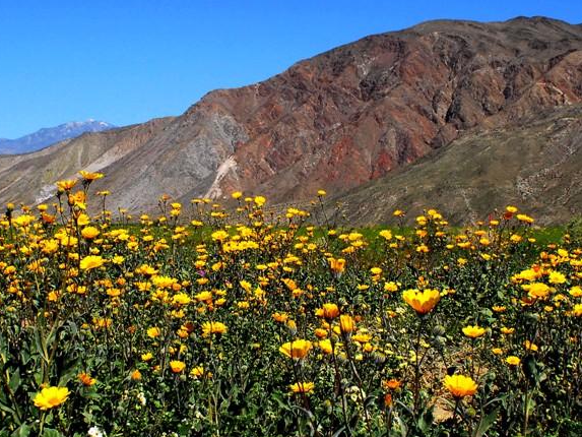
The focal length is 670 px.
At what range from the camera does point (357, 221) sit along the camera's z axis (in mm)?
35719

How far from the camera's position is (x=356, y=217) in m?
36.4

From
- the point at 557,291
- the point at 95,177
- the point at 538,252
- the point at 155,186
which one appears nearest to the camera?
the point at 95,177

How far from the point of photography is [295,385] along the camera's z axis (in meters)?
4.21

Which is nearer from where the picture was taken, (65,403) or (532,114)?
(65,403)

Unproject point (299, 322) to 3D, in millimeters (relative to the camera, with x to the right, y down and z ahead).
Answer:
(65, 919, 5886)

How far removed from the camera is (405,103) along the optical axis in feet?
181

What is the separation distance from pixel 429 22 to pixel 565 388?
62986 millimetres

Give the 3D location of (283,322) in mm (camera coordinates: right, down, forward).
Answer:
(-60, 812, 5187)

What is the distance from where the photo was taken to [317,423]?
3548 mm

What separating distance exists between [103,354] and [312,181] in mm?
47673

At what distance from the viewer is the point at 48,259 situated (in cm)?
649

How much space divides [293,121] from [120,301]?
52.4 metres

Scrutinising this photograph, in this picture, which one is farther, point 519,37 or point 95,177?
point 519,37

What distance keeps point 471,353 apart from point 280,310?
2202 millimetres

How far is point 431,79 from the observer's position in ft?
186

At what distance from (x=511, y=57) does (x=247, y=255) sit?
5273cm

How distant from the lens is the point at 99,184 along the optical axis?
187ft

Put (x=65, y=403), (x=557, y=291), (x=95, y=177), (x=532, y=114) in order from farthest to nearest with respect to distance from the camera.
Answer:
(x=532, y=114)
(x=557, y=291)
(x=95, y=177)
(x=65, y=403)

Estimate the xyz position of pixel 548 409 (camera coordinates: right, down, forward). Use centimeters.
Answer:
(184, 137, 495)

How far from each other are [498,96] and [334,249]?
151 ft

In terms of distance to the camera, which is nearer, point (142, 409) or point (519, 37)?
point (142, 409)

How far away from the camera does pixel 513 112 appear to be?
1935 inches
